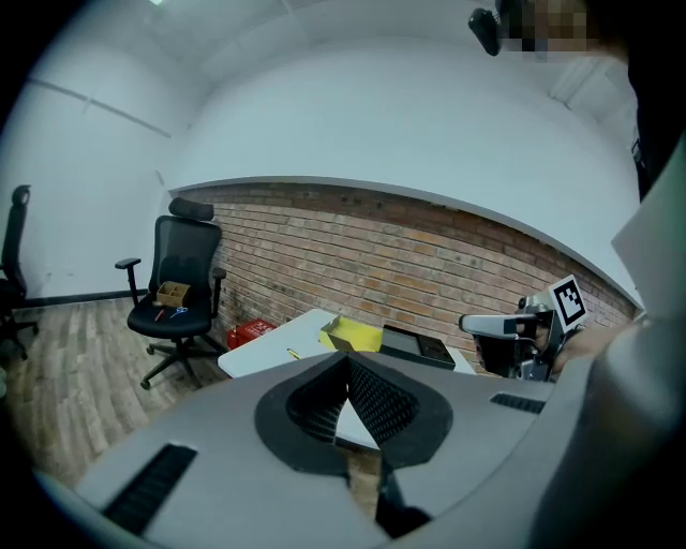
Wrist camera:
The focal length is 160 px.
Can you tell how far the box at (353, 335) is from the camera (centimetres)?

66.0

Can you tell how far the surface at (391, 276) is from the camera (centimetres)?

78.9

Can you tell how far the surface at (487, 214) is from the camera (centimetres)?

57.6

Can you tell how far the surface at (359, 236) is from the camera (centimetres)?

82.8

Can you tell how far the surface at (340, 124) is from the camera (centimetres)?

68.7

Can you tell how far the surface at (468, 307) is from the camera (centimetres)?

68.7

